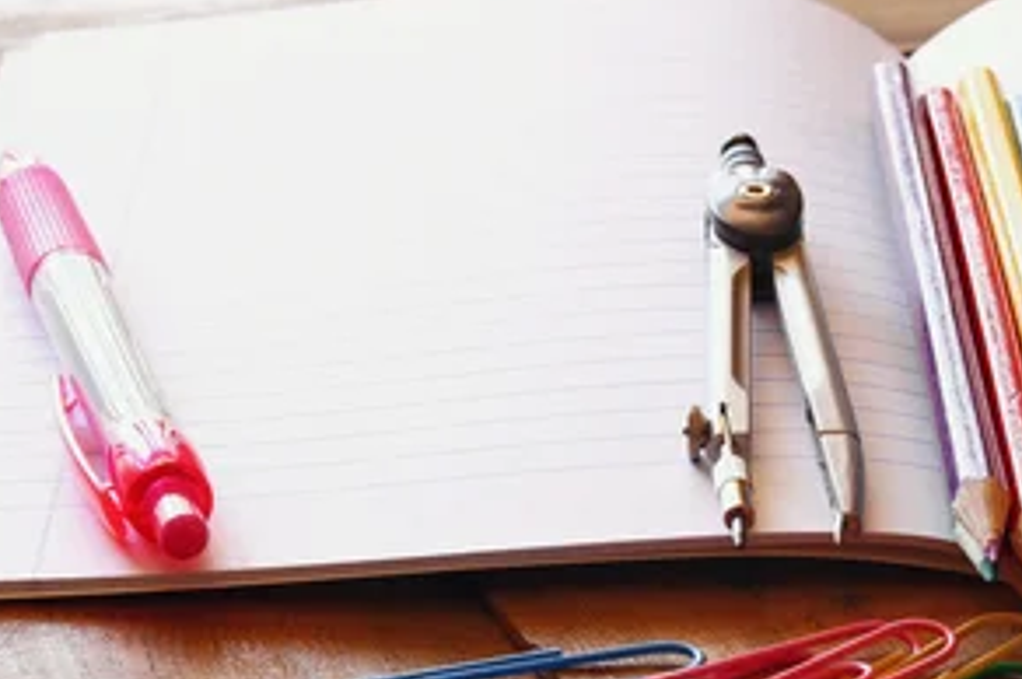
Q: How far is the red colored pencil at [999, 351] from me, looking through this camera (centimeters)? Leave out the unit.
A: 57.8
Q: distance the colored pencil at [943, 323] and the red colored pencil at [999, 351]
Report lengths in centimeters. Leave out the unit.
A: 1.3
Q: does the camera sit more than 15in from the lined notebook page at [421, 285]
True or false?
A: True
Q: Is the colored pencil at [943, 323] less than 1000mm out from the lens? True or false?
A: True
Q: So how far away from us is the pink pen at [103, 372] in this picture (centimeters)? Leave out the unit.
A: 57.9
